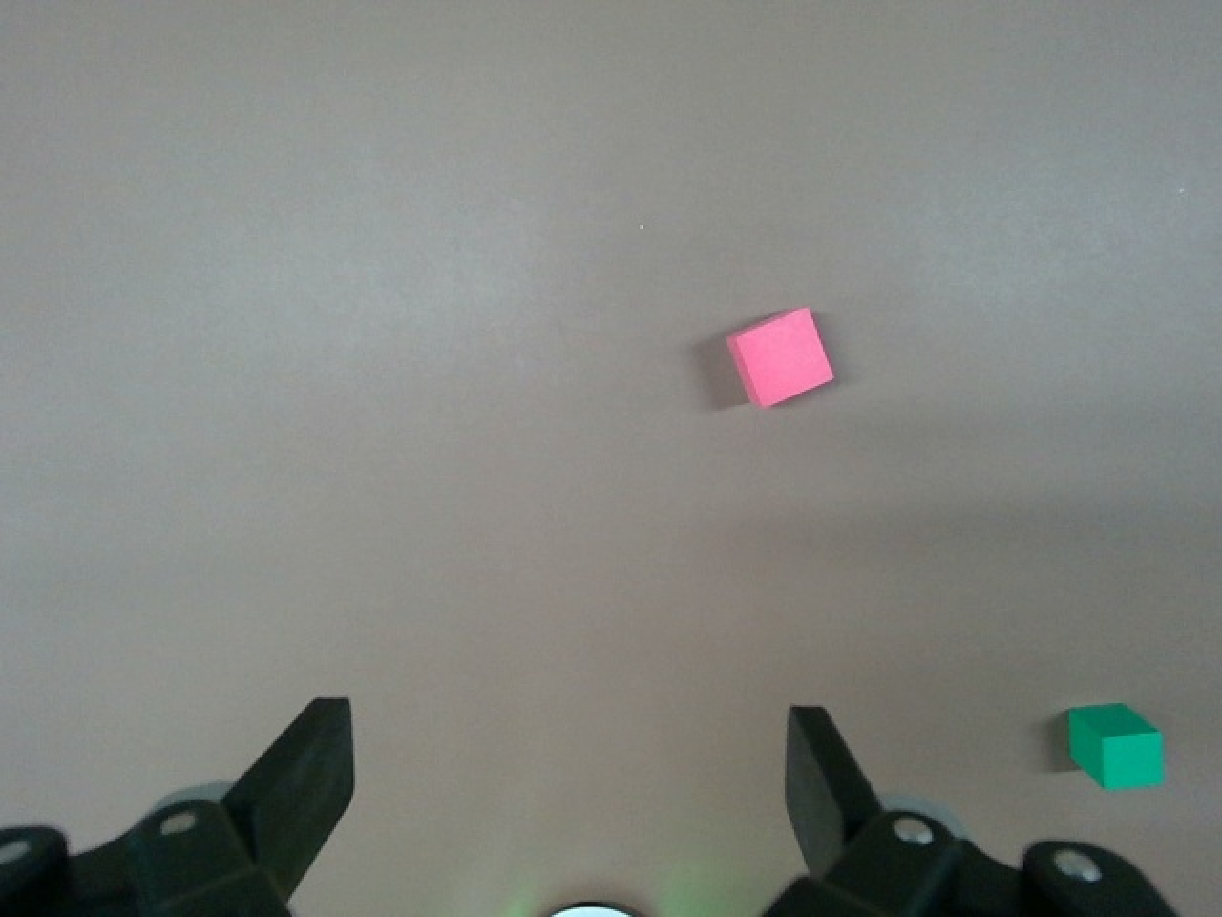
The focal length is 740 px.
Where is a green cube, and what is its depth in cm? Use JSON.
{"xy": [1114, 744], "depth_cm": 62.1}
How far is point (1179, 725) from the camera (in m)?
0.67
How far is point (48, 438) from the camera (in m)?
0.66
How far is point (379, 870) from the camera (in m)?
0.72
